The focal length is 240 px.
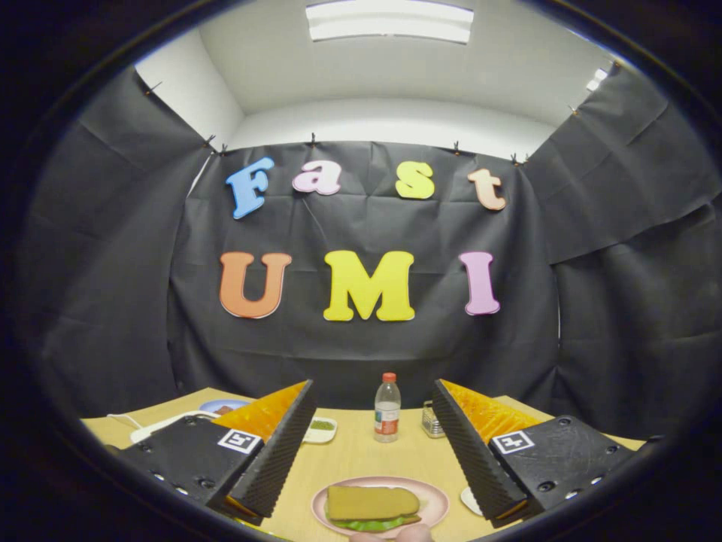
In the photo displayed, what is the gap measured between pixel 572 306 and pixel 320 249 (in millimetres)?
1190

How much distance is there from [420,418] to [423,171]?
124.0 centimetres

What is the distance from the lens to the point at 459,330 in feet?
2.998

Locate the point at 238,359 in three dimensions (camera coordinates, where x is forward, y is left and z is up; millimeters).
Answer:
(831, 506, -403)

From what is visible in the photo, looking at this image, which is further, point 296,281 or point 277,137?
point 277,137

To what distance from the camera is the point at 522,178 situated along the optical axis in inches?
42.69

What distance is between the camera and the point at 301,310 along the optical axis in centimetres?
92.4

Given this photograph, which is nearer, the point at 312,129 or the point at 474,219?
the point at 474,219

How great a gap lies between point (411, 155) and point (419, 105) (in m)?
0.761

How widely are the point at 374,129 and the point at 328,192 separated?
2.169 feet

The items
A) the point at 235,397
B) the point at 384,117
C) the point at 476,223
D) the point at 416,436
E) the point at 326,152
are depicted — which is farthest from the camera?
the point at 384,117

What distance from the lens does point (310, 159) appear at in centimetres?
113.0

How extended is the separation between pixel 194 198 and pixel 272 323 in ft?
2.635

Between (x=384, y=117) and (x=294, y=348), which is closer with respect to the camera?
(x=294, y=348)

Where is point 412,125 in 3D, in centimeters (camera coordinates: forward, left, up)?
(126.0, -30.1, 107.8)

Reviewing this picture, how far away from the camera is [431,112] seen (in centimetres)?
130.9

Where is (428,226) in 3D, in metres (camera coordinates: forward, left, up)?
(1.055, -0.302, 0.231)

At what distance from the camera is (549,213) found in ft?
3.054

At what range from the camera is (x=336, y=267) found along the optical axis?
98.4cm

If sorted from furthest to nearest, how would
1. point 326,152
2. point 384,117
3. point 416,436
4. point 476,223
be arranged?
point 384,117, point 326,152, point 476,223, point 416,436

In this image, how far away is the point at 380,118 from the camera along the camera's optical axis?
1.304m

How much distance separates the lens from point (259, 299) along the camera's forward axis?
920mm

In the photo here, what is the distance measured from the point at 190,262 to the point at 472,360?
52.04 inches
